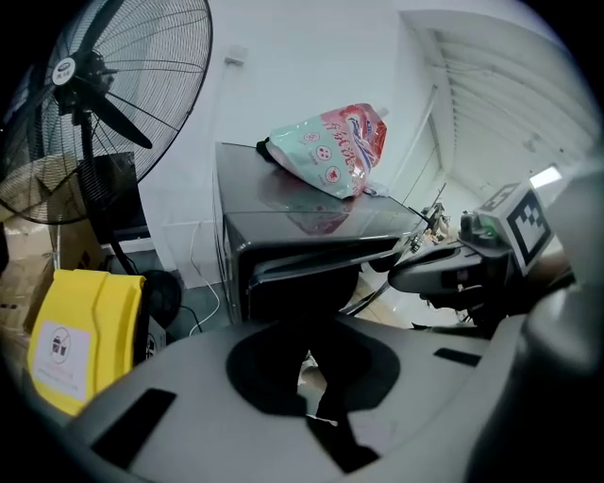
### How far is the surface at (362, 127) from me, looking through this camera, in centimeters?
Looks like 23.6 centimeters.

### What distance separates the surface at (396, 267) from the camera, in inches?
I'd estimate 6.3 inches.

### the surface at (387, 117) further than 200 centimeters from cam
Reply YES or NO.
NO

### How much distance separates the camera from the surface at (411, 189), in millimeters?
Somewhere near 2086 millimeters.

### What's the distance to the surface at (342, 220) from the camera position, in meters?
The depth is 0.147 meters.

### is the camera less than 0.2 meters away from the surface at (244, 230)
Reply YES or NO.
YES

